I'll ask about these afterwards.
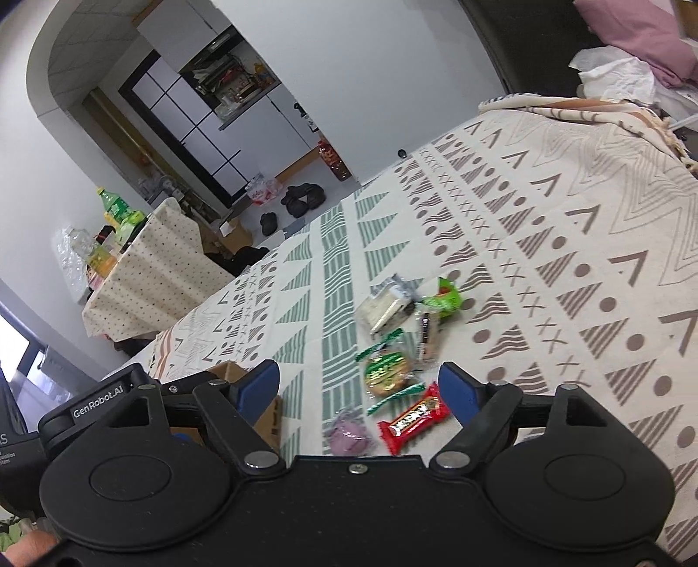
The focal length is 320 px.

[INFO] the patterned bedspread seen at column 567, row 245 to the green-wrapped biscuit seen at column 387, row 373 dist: 0.2 m
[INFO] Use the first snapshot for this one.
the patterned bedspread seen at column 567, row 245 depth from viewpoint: 0.3 m
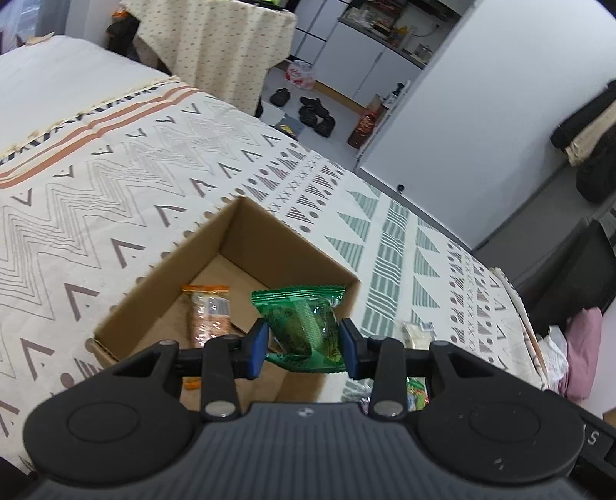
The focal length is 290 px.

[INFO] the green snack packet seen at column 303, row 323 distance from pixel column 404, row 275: 0.4 m
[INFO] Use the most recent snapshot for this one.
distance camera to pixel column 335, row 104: 2.2 m
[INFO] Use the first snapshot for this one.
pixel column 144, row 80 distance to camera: 2.2 m
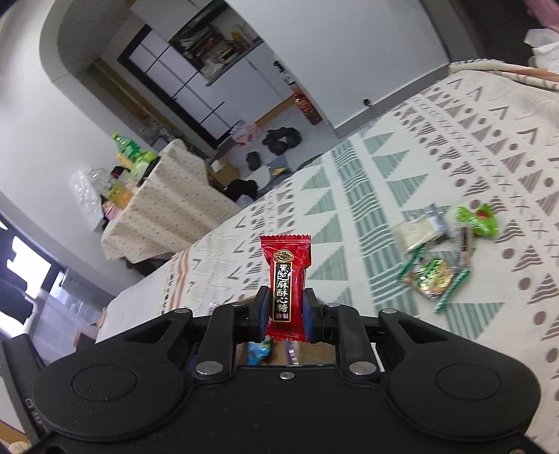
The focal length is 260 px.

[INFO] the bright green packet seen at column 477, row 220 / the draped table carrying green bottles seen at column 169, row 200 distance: 0.9 m
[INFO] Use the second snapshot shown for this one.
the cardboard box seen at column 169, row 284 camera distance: 0.2 m
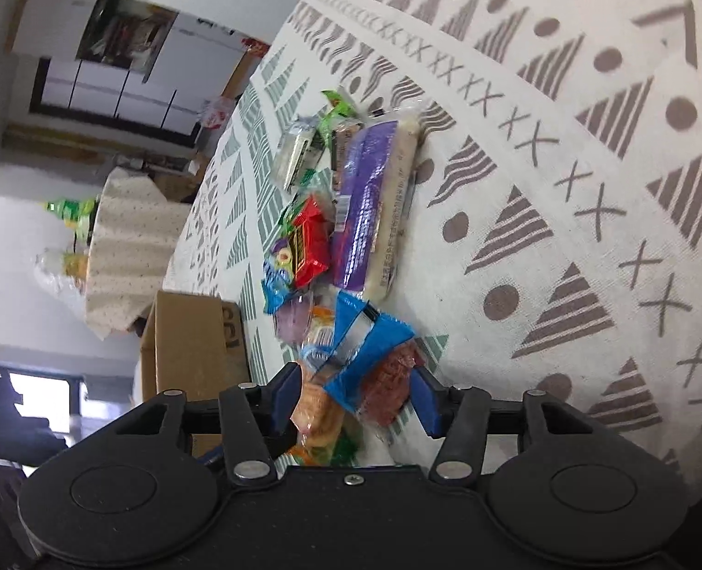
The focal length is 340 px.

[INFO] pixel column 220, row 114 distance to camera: 2.2 m
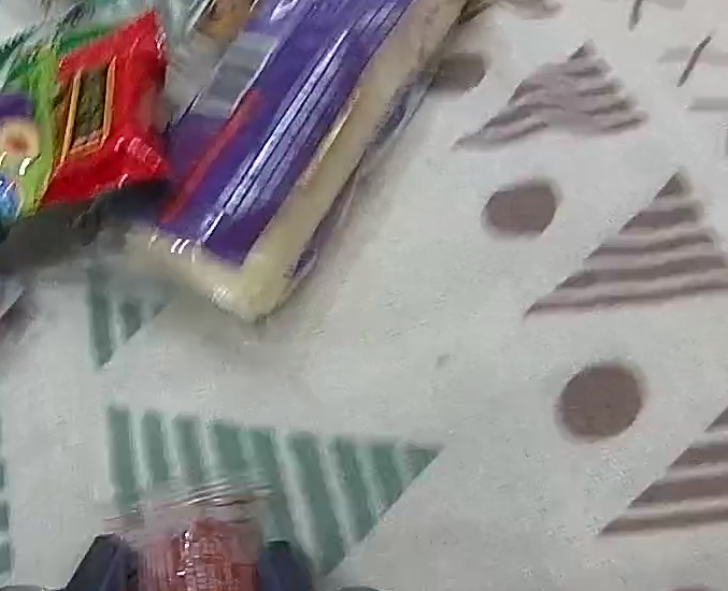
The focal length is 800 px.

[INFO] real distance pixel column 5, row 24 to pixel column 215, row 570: 0.2 m
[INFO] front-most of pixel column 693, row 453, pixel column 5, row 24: Pixel column 693, row 453
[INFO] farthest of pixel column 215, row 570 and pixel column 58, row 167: Pixel column 58, row 167
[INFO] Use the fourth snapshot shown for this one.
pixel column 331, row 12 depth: 0.3 m
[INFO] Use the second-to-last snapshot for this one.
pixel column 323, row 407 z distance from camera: 0.2 m
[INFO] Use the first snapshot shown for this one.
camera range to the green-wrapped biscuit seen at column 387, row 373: 0.3 m
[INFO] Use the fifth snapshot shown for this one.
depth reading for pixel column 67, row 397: 0.2 m
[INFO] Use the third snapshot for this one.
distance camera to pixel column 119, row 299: 1.1 m
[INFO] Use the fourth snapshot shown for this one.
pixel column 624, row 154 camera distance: 0.1 m
